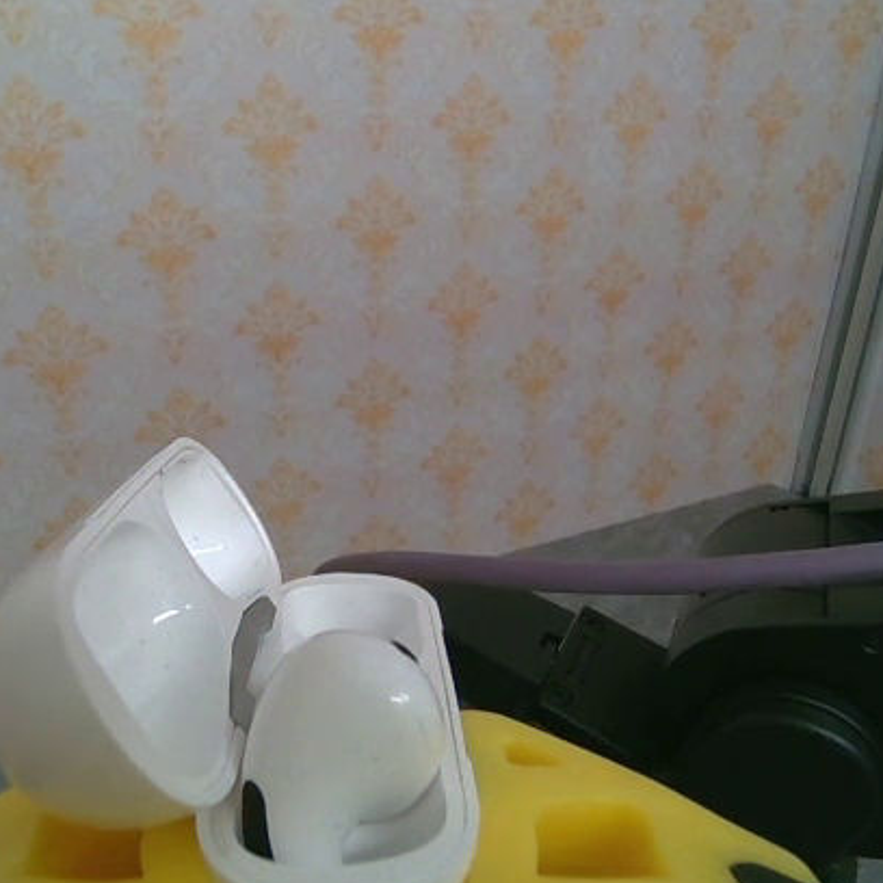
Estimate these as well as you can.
How wide should I open the fingers to get around the earbud @ [349, 739]? Use m.
0.016 metres
